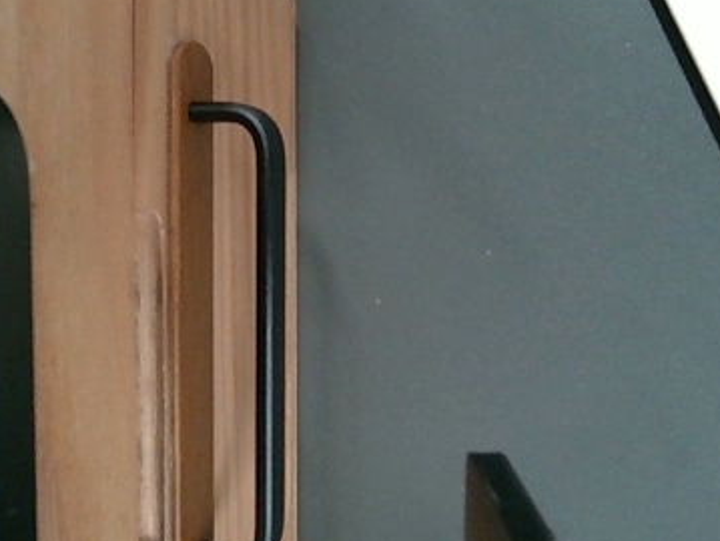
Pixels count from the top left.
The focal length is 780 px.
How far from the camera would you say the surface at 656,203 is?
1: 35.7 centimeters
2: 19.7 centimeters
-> 1
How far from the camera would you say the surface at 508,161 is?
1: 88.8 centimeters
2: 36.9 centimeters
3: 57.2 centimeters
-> 2
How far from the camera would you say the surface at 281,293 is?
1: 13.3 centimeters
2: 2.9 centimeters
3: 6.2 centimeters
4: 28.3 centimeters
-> 4
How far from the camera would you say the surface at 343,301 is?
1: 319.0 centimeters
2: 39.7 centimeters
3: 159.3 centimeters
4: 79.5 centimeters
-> 2
